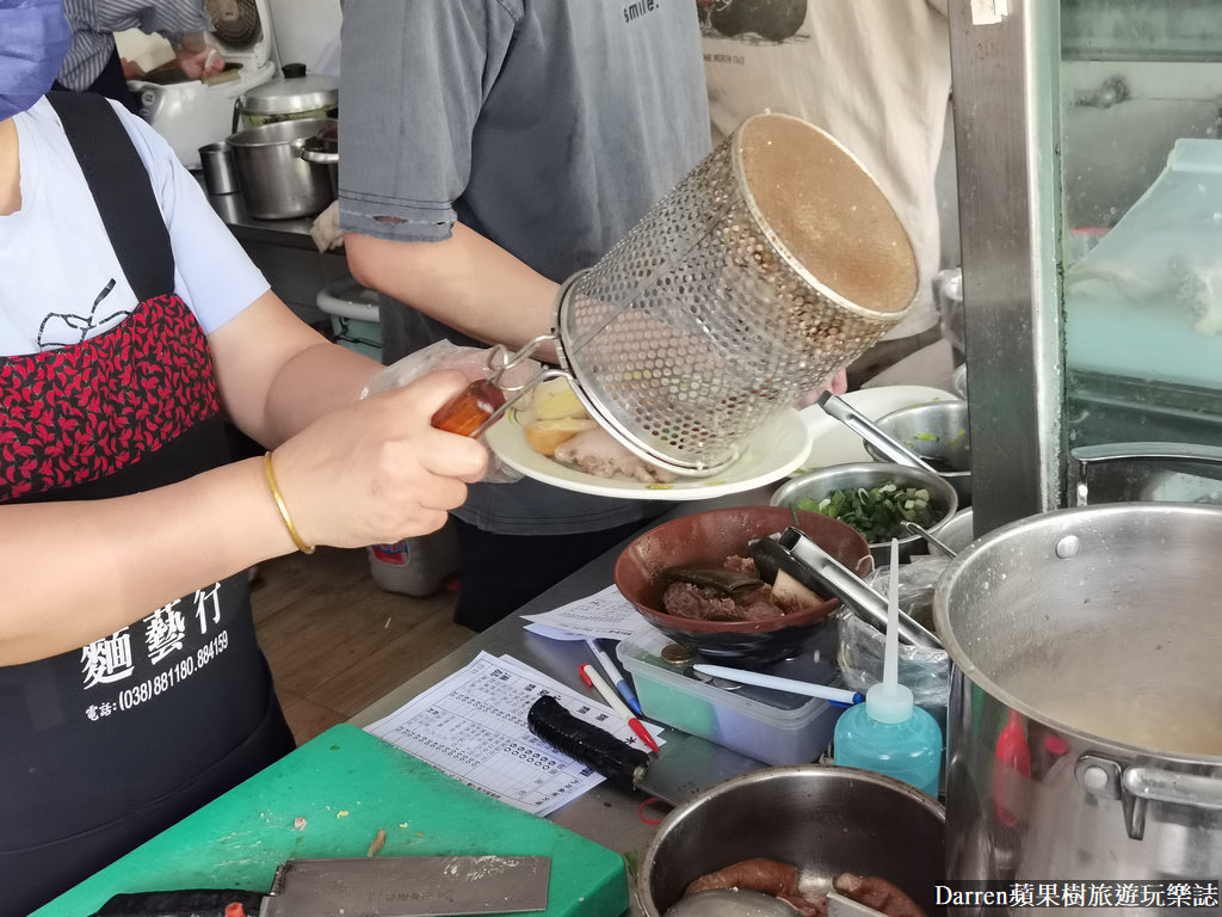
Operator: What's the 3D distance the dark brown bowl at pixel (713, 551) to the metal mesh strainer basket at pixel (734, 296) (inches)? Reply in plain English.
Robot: 13.1 inches or so.
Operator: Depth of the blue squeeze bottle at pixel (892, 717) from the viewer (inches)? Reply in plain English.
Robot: It's roughly 40.2 inches from the lens.
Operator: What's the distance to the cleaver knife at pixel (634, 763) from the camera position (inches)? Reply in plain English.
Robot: Roughly 44.3 inches.
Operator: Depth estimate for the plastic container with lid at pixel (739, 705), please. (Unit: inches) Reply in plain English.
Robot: Roughly 44.5 inches.
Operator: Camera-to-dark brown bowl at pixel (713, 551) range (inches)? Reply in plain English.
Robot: About 49.5 inches.
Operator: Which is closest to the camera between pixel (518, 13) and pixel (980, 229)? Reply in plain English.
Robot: Pixel (980, 229).
